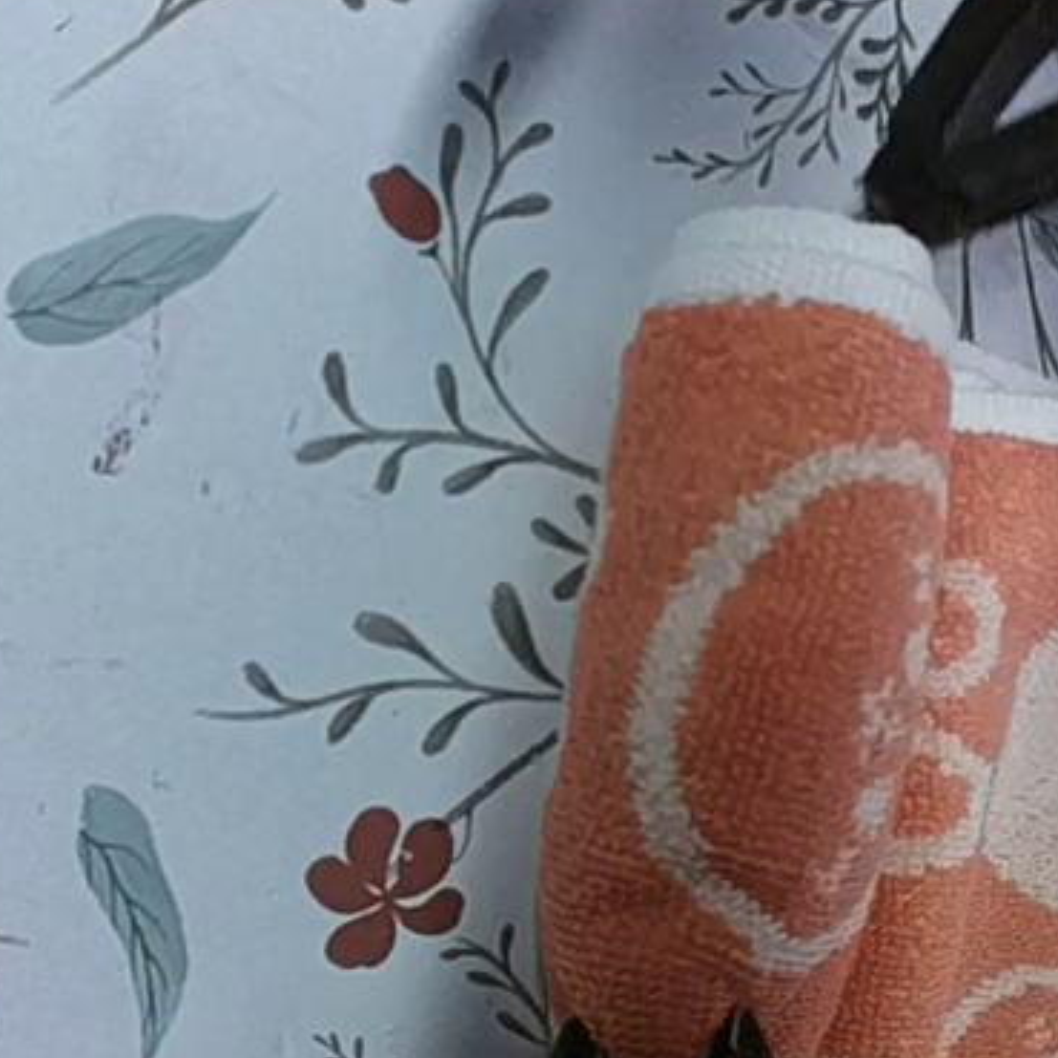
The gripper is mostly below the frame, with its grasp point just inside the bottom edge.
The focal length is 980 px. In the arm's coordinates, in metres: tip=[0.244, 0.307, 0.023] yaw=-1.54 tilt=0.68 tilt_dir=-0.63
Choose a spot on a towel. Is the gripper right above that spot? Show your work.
Towel: at (953, 744)
Where the gripper would land: (661, 1051)
Gap right in the image ≈ 0.034 m
Gap up in the image ≈ 0.031 m
Image right, in the arm's axes = (cos(yaw), sin(yaw)) = (cos(-1.54), sin(-1.54)) = (0.031, -1.000)
Image up, in the arm's axes = (-sin(yaw), cos(yaw)) = (1.000, 0.031)
Move = gap right × image right + gap up × image up = 0.034 × (0.031, -1.000) + 0.031 × (1.000, 0.031) = (0.032, -0.033) m
New position = tip + move = (0.244, 0.307) + (0.032, -0.033) = (0.276, 0.274) m
Length of the move = √(0.032² + (-0.033)²) = 0.046 m
Lined up (within 0.02 m)? 0.046 ≥ 0.02, so no
